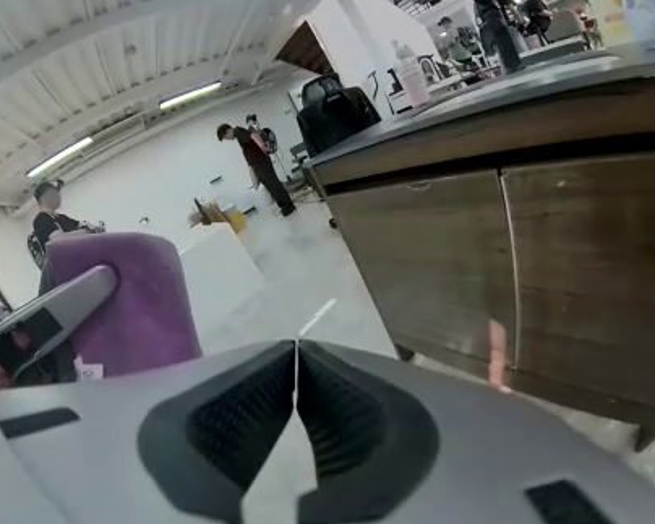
Q: Which is nearest the camera out of the point at 166,51 and the point at 438,187?
A: the point at 438,187
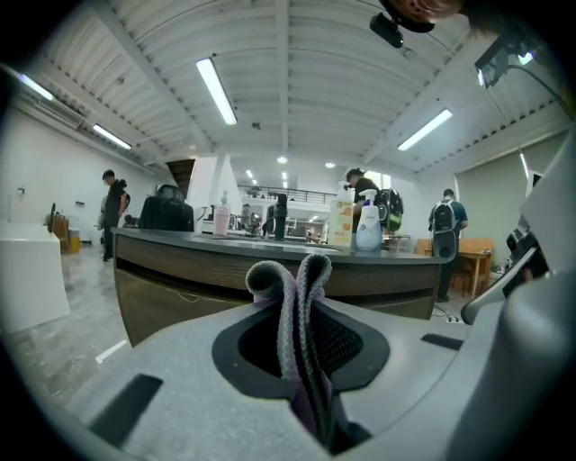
Q: Which is nearest the camera out of the point at 346,206 and the point at 348,284?
A: the point at 348,284
